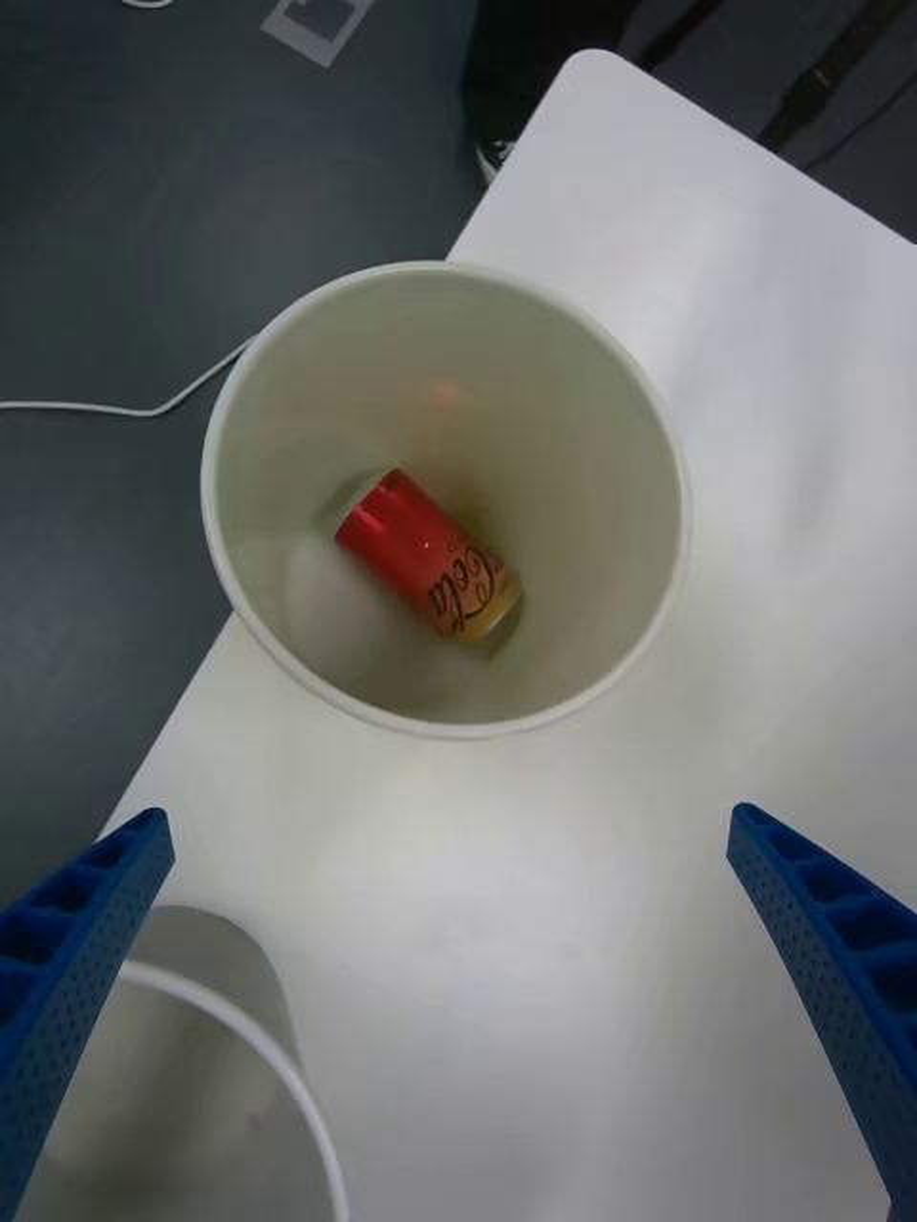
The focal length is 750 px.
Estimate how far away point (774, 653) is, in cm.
60.6
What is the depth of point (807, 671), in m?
0.61
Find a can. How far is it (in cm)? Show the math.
Position in the image: (430, 562)
Edge pixels: (361, 500), (497, 625)
Size in pixels = √((497 - 361)² + (625 - 500)²) = 185 px
Real size ≈ 11.8 cm
Depth = focal length · real size / size in pixels = 750 · 11.8 / 185 = 47.8 cm
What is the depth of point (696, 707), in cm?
58.1
